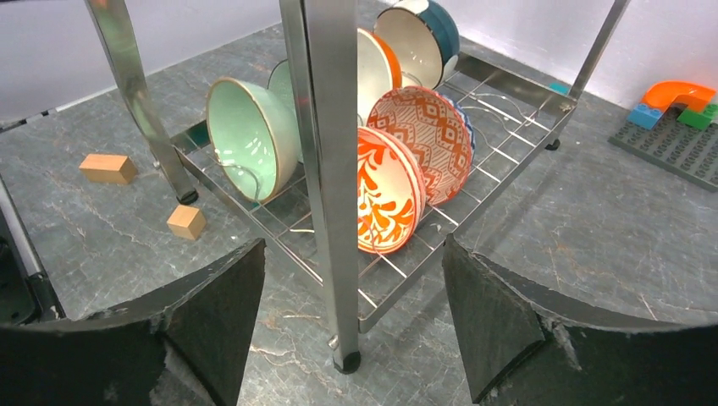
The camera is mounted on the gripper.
(1) Give the distance from the end effector fingertips to the red-and-white bowl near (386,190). (in centimeters) Number only.
Solution: 20.5
(2) Can you confirm the jaws are lined up with the corner post to within 1cm?
Solution: No.
(3) How far must the jaws travel forward to reach the level of the corner post in centimeters? Number only.
Solution: 1.3
